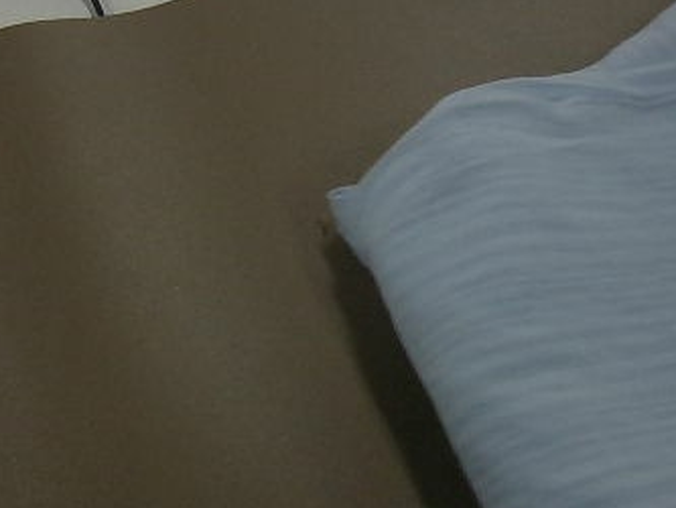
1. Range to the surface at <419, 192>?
26.7 centimetres
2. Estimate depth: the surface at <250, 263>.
27.4 centimetres
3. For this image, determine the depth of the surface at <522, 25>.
31.9 centimetres
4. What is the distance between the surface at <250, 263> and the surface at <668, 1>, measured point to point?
16.9 centimetres
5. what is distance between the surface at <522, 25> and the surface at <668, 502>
16.7 centimetres
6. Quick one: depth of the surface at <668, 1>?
31.9 centimetres
